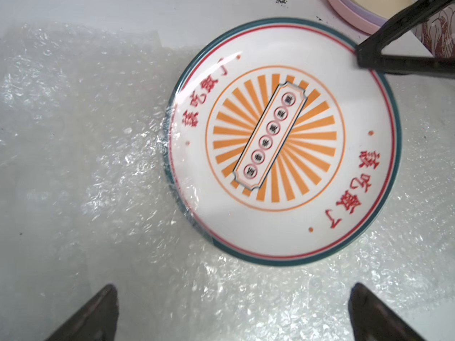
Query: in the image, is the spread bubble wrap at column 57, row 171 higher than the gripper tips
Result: yes
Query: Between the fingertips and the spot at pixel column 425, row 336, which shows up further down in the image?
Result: the spot at pixel column 425, row 336
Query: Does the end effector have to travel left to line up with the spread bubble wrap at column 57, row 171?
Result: yes
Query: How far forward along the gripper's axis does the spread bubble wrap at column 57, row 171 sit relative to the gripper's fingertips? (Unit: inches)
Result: 4.4
